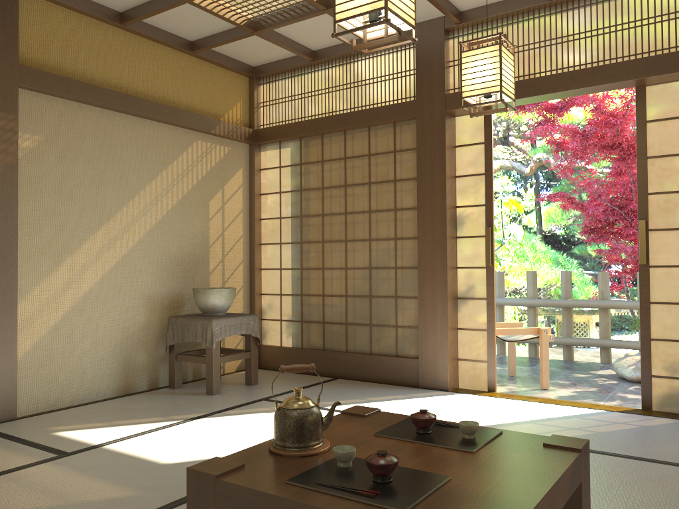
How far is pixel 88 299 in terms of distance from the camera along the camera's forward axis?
440cm

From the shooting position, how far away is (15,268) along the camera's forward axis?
3886 millimetres

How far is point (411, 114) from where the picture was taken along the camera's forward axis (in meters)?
4.86

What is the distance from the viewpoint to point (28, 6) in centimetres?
407

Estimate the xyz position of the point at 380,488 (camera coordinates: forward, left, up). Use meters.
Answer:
(1.68, -0.12, -0.67)

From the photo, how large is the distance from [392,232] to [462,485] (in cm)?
345

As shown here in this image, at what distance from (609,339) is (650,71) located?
3488mm

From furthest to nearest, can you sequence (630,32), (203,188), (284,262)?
1. (284,262)
2. (203,188)
3. (630,32)

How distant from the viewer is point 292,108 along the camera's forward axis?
5692 mm

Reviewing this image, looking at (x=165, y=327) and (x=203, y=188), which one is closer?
(x=165, y=327)

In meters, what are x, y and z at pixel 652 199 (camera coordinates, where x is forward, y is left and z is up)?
(4.04, -2.15, 0.38)

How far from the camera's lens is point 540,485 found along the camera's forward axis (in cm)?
171

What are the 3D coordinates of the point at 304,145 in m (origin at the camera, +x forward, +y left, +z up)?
(5.60, 0.33, 1.04)

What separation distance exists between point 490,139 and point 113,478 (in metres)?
3.56

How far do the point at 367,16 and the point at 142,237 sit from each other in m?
3.15

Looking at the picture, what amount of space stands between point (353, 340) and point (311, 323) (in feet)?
1.59

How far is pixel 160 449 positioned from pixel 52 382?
144 cm

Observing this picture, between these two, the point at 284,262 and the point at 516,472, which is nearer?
the point at 516,472

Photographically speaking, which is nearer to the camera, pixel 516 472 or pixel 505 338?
pixel 516 472

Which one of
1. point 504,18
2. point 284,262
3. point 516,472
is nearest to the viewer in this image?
point 516,472

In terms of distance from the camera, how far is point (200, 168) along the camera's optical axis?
5341 millimetres

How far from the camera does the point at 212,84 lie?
549 centimetres

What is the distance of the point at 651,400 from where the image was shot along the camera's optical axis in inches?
158
